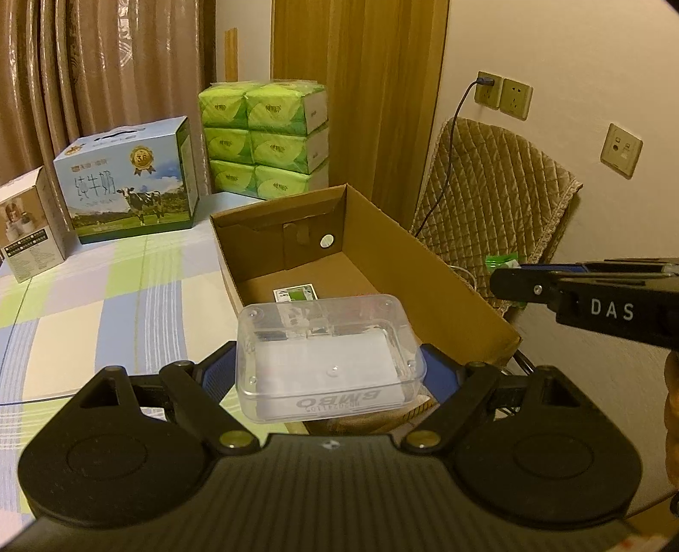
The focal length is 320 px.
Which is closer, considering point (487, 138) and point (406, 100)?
point (487, 138)

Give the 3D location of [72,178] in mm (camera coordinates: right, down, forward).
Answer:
(-511, -186, 432)

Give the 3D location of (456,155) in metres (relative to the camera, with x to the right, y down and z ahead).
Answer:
(0.317, -0.323, 0.784)

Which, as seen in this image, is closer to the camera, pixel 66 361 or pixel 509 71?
pixel 66 361

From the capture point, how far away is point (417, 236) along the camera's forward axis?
3.212ft

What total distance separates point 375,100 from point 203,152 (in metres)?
0.459

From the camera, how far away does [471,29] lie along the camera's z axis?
0.620 meters

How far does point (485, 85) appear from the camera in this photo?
669 mm

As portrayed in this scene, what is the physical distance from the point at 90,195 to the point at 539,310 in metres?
1.095

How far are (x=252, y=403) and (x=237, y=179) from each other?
0.648 meters

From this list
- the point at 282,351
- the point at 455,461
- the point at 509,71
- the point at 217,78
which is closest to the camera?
the point at 455,461

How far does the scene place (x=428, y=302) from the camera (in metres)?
0.392

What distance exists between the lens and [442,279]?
353 mm

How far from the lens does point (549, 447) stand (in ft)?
0.164

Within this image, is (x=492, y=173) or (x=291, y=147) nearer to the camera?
(x=291, y=147)

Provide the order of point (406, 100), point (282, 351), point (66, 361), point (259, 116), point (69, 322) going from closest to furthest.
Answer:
point (282, 351) → point (66, 361) → point (69, 322) → point (259, 116) → point (406, 100)

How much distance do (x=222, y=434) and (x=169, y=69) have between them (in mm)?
1537

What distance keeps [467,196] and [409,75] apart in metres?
0.371

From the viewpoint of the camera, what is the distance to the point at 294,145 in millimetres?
569

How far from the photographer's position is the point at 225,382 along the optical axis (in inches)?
4.76

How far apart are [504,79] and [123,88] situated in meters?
1.400

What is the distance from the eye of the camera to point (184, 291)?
46.6 cm

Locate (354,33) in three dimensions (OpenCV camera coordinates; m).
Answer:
(0.039, -0.571, 0.598)
